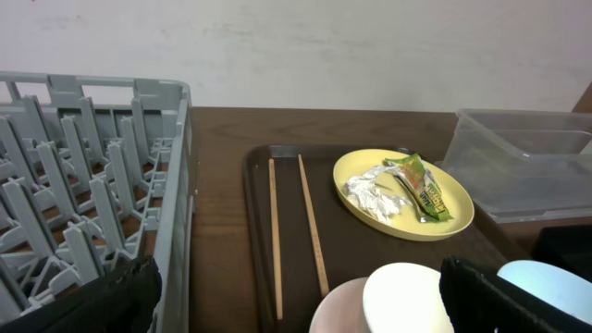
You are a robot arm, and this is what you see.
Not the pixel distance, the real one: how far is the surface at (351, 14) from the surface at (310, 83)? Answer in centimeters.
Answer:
about 15.0 cm
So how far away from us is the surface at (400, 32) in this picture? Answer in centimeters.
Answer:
about 60.7 cm
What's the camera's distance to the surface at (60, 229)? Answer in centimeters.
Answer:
about 29.1 cm
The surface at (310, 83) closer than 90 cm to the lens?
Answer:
yes
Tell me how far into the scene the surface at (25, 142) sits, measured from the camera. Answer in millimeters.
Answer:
about 373 mm
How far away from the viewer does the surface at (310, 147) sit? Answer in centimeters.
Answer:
about 47.5 cm
